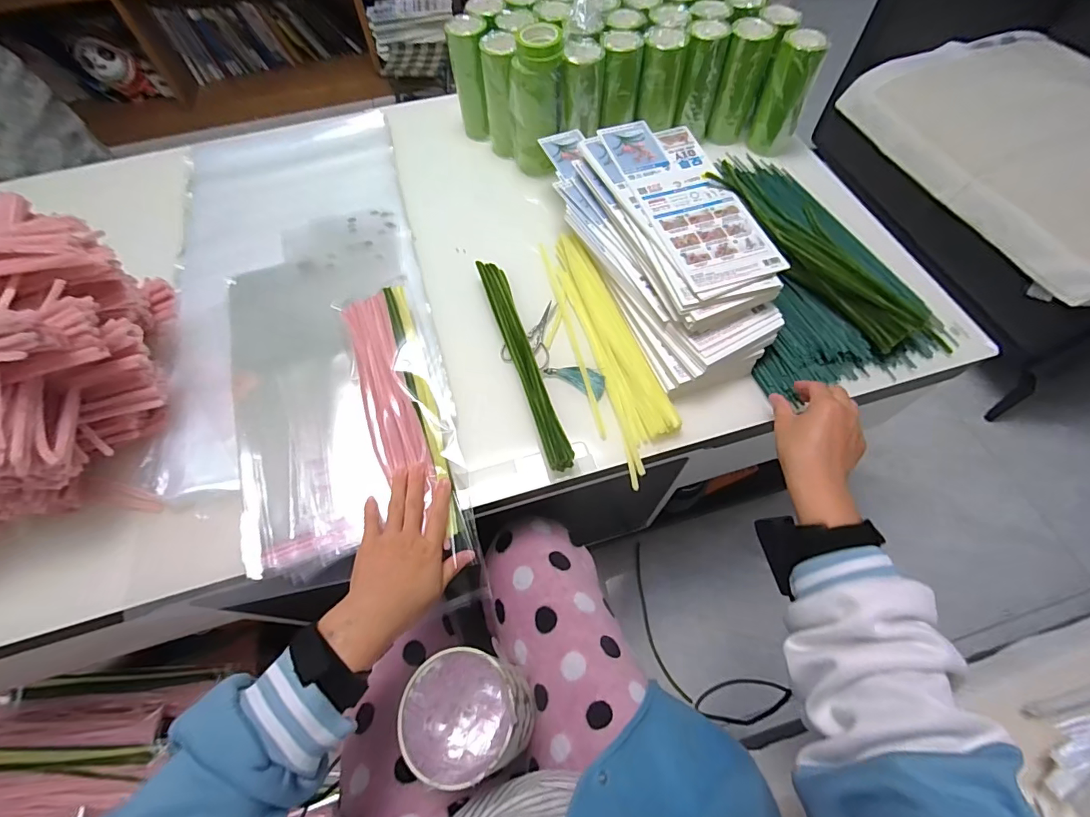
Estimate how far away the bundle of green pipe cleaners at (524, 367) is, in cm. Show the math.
Edges: (485, 262), (565, 471)
Physical span ≈ 26.1 cm
Apparent span = √((565 - 485)² + (471 - 262)²) = 224 px
Focal length ≈ 460 px
Depth = focal length · physical span / apparent span = 460 · 26.1 / 224 = 53.6 cm
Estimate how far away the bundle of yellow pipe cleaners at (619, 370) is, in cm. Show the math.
Edges: (540, 247), (642, 475)
Physical span ≈ 29.9 cm
Apparent span = √((642 - 540)² + (475 - 247)²) = 250 px
Depth = focal length · physical span / apparent span = 460 · 29.9 / 250 = 55.0 cm
